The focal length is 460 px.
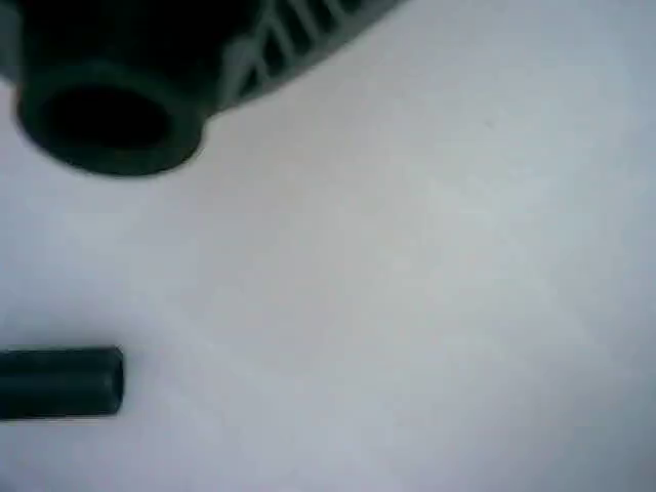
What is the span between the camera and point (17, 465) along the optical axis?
18.6 cm

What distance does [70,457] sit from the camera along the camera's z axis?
0.188 m

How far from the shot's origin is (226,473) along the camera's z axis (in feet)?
0.637

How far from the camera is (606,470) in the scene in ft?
0.701

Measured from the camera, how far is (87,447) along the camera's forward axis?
7.43 inches

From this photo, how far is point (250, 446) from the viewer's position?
0.635ft

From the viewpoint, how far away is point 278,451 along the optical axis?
195 mm

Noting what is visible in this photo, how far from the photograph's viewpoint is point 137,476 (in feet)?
0.629
